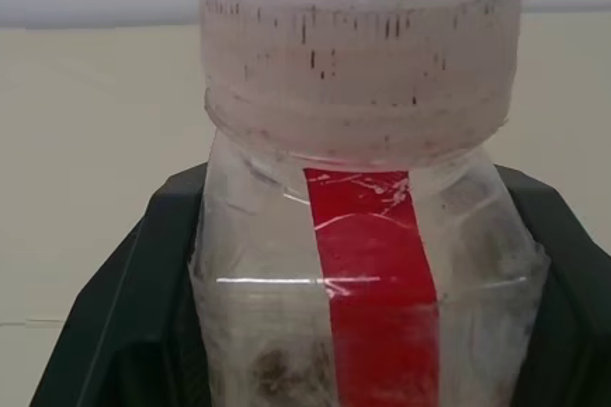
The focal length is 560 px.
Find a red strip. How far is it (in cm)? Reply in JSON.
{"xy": [384, 308], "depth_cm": 5.9}
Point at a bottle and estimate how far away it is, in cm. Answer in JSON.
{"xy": [371, 270], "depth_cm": 5.9}
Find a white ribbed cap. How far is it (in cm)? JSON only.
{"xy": [358, 49], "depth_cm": 5.5}
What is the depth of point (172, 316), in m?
0.060
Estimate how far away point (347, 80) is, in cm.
5.7
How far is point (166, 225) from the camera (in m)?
0.071
